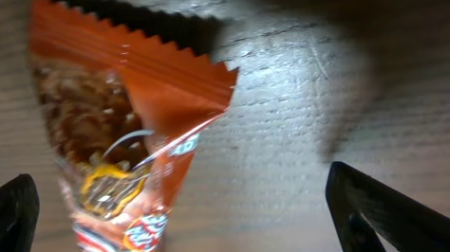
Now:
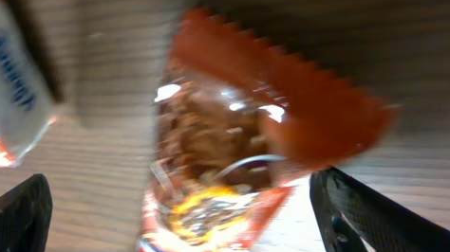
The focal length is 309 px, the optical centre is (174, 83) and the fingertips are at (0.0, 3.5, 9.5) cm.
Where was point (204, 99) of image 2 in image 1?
[75, 86]
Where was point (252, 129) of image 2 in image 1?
[122, 107]
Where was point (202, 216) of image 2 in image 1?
[102, 193]
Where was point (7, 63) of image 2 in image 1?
out of view
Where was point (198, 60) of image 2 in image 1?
[58, 47]
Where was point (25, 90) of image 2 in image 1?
out of view
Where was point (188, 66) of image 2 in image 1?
[50, 55]
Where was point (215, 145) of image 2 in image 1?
[95, 127]
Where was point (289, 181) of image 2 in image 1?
[164, 151]
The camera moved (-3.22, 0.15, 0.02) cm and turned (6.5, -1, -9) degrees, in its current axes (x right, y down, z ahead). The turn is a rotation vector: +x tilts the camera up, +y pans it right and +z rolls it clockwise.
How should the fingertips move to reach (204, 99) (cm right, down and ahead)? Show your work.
In image 1: (75, 86)
Lens distortion: small
With the camera's turn undone = (75, 86) rotated by (-6.5, 1, 9) degrees = (78, 106)
Shift in x = 78 - 204 = -126 px
Pixels from centre = 78 - 174 = -96 px
Depth = (focal length * move right - pixels from centre * move ahead) / shift = (309 * (-3.22) - (-96) * 0.02) / (-126) = (-994.98 - (-1.92)) / (-126) = -993.06 / (-126) = 7.9 cm
Right of the camera = (x - centre x) * depth / focal length = (204 - 174) * 7.9 / 309 = 0.8 cm
Down from the camera = (y - centre y) * depth / focal length = (99 - 83) * 7.9 / 309 = 0.4 cm
Offset = (right, down, depth) - fingertips = (0.8, 0.4, 7.9) - (0.0, 3.5, 9.5) = (0.8, -3.1, -1.6) cm
Would closing now pinch that exact spot? no
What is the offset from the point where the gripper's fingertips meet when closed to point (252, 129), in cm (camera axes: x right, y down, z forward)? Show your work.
In image 1: (122, 107)
Lens distortion: small
With the camera's turn undone = (122, 107) rotated by (-6.5, 1, 9) degrees = (121, 134)
Shift in x = 121 - 252 = -131 px
Pixels from centre = 121 - 174 = -53 px
Depth = (focal length * move right - pixels from centre * move ahead) / shift = (309 * (-3.22) - (-53) * 0.02) / (-131) = (-994.98 - (-1.06)) / (-131) = -993.92 / (-131) = 7.6 cm
Right of the camera = (x - centre x) * depth / focal length = (252 - 174) * 7.6 / 309 = 1.9 cm
Down from the camera = (y - centre y) * depth / focal length = (129 - 83) * 7.6 / 309 = 1.1 cm
Offset = (right, down, depth) - fingertips = (1.9, 1.1, 7.6) - (0.0, 3.5, 9.5) = (1.9, -2.4, -1.9) cm
Would closing now pinch that exact spot? no
